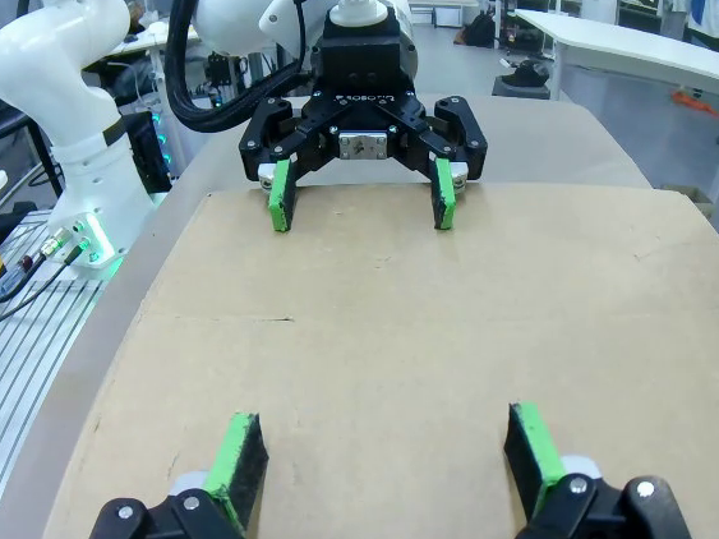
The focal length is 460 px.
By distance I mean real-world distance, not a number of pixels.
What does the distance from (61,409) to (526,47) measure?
474.5 centimetres

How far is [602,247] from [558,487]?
0.533 feet

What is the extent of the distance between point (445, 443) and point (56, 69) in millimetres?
584

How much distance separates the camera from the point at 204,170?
21.73 inches

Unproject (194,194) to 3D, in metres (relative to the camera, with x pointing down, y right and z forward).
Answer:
(-0.087, -0.189, 0.507)

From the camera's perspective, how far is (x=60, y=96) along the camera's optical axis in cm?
47.0

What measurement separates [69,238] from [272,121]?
486 millimetres

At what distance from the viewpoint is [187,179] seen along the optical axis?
53.9 centimetres

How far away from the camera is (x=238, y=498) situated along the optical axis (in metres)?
0.105

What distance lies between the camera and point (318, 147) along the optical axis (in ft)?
0.956

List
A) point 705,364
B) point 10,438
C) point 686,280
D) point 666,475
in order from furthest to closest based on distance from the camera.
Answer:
point 10,438 → point 686,280 → point 705,364 → point 666,475

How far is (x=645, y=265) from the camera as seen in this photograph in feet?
0.668

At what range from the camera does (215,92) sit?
75.28 inches

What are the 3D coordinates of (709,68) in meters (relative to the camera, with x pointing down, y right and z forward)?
(-0.753, 1.269, 1.236)

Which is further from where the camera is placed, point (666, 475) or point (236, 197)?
point (236, 197)

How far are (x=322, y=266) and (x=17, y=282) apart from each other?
2.190 feet

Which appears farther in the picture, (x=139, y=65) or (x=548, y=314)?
(x=139, y=65)

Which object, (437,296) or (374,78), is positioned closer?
(437,296)

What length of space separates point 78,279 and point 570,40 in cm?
144.6

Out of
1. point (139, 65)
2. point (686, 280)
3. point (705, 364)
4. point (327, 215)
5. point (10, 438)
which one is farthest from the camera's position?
point (139, 65)

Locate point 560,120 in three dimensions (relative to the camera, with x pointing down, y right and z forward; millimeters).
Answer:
(-228, 303, 636)

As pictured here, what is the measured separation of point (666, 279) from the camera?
7.66 inches

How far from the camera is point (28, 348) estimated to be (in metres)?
0.518
